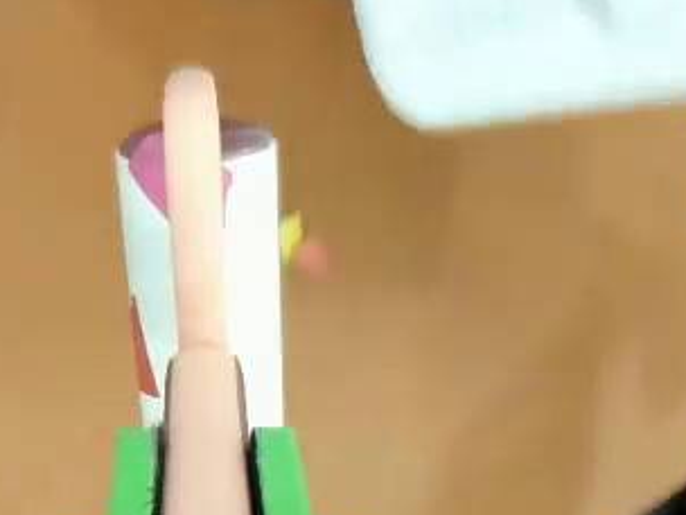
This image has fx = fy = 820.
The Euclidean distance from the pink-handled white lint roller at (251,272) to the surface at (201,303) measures 0.03 m.
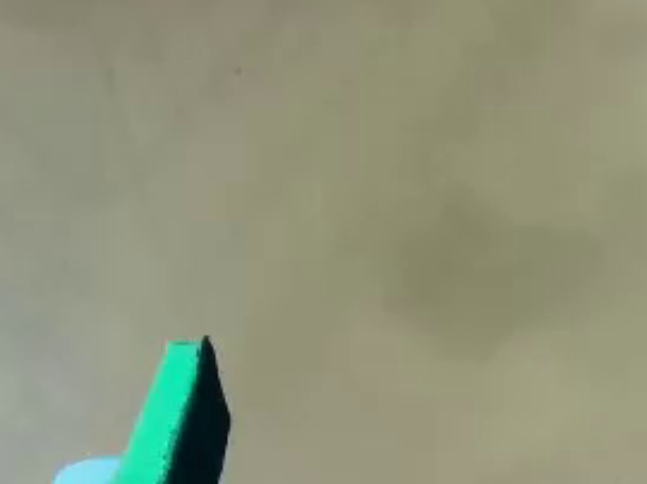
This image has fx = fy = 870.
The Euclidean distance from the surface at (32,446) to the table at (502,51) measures 0.22 m.
